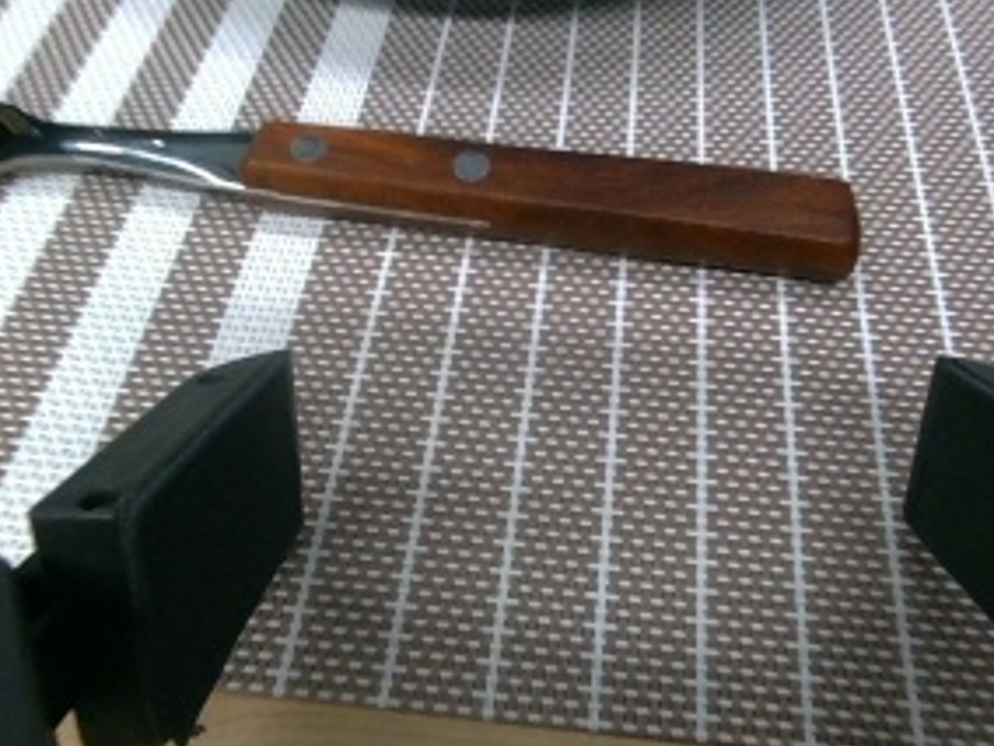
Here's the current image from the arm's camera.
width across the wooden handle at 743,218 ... 15 mm
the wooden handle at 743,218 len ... 98 mm
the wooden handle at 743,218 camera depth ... 117 mm
